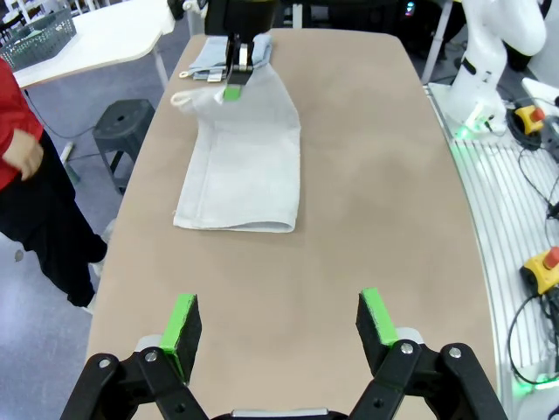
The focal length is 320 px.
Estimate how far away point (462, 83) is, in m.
0.69
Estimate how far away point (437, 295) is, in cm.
40.7
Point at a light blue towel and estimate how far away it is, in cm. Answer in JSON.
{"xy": [210, 59], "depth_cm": 68.2}
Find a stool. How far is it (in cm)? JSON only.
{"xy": [120, 129], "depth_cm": 124.7}
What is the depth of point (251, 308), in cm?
40.9
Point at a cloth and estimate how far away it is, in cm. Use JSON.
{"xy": [241, 183], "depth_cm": 51.2}
